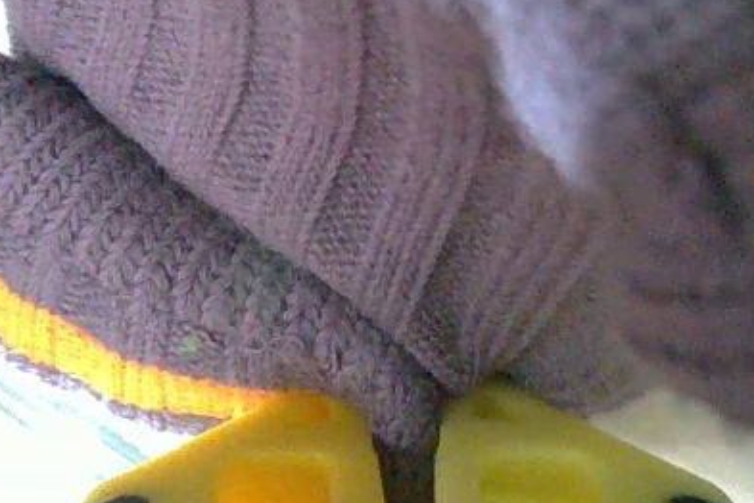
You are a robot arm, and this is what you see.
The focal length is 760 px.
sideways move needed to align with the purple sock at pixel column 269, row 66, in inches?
left by 0.5 inches
